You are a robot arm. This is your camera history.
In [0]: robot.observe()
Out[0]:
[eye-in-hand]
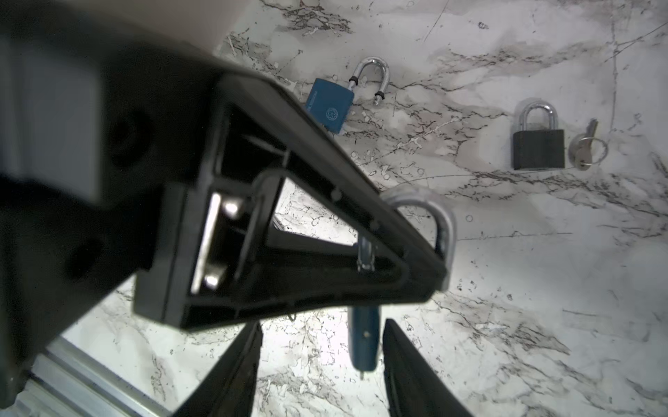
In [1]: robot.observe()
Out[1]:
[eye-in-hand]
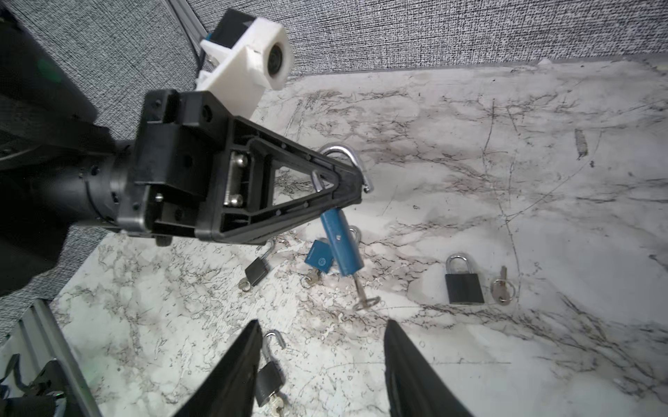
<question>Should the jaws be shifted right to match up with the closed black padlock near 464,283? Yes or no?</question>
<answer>yes</answer>
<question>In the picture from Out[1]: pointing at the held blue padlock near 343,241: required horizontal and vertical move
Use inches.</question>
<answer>0.5 inches to the right and 0.5 inches up</answer>
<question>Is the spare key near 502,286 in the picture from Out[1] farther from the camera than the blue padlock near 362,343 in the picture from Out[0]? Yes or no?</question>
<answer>yes</answer>
